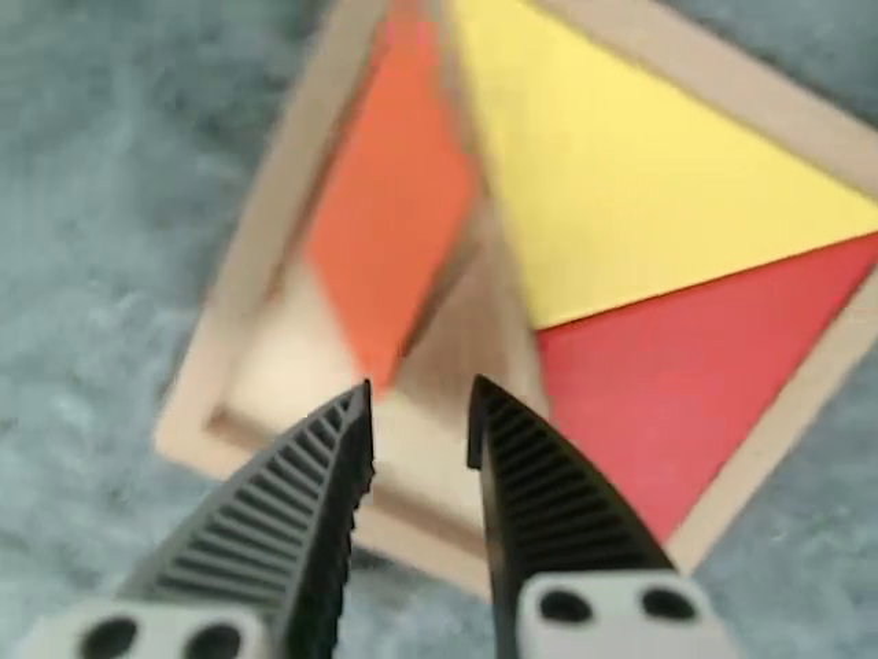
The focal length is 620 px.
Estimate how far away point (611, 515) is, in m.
0.088
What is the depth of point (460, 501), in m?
0.138
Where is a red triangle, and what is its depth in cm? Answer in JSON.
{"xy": [672, 398], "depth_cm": 12.4}
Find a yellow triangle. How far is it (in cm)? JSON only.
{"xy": [631, 180], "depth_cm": 11.2}
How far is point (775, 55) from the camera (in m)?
0.097
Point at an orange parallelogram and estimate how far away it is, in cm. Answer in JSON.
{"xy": [391, 206], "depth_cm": 11.7}
